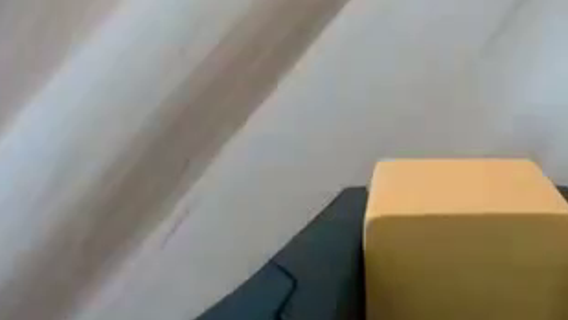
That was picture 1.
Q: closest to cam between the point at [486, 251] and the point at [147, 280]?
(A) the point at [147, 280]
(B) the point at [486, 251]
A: (B) the point at [486, 251]
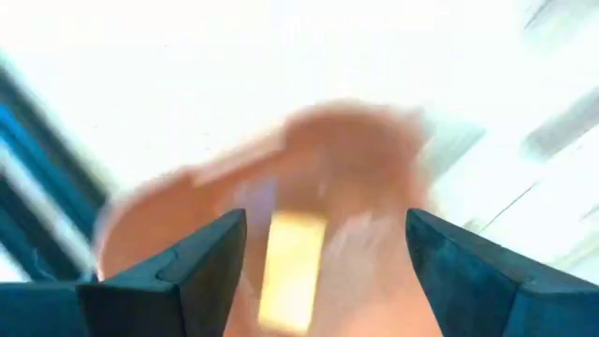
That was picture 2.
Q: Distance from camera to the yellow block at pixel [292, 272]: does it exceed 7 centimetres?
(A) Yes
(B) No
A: (A) Yes
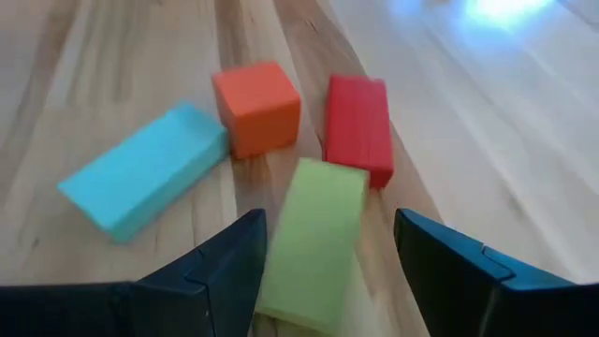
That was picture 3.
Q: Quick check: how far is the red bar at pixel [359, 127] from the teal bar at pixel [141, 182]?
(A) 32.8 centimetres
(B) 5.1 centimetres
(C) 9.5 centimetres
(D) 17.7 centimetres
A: (C) 9.5 centimetres
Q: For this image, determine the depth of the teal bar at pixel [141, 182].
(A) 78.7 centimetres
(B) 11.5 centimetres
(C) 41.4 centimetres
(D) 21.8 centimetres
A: (B) 11.5 centimetres
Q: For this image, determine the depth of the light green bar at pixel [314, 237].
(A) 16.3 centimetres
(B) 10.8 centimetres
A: (B) 10.8 centimetres
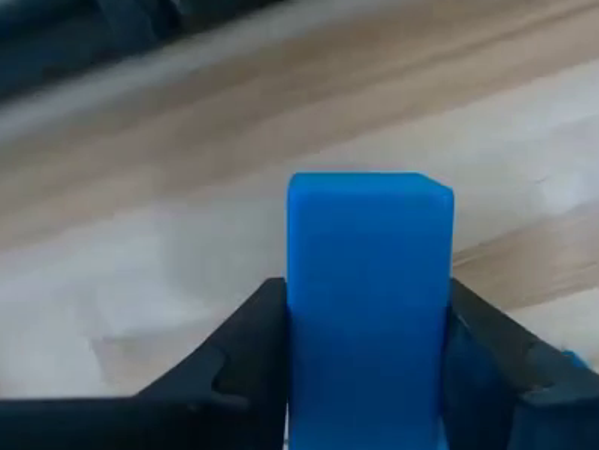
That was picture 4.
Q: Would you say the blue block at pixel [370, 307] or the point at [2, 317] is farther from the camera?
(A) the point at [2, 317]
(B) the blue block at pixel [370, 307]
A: (A) the point at [2, 317]
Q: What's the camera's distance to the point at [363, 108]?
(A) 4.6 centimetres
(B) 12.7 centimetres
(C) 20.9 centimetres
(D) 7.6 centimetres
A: (B) 12.7 centimetres
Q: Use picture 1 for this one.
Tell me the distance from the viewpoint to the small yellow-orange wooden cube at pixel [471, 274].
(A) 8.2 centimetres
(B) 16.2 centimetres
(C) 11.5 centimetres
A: (A) 8.2 centimetres
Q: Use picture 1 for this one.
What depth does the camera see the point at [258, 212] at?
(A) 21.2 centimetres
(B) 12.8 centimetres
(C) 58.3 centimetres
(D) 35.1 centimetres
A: (B) 12.8 centimetres
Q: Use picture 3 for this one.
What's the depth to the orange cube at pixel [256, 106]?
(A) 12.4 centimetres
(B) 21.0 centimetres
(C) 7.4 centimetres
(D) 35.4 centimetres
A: (A) 12.4 centimetres
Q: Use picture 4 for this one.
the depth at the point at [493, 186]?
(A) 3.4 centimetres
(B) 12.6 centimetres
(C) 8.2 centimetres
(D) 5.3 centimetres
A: (B) 12.6 centimetres
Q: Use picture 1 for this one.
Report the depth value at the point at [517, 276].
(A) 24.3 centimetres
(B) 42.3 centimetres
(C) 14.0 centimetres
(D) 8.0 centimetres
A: (D) 8.0 centimetres
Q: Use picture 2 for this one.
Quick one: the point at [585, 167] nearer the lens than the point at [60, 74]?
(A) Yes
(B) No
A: (A) Yes
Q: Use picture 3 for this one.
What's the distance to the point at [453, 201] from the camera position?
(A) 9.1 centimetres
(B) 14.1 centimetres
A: (B) 14.1 centimetres
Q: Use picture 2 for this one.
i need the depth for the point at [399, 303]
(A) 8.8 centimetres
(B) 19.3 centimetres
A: (B) 19.3 centimetres
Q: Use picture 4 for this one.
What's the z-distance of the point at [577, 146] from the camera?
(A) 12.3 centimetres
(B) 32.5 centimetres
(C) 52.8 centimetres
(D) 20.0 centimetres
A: (A) 12.3 centimetres
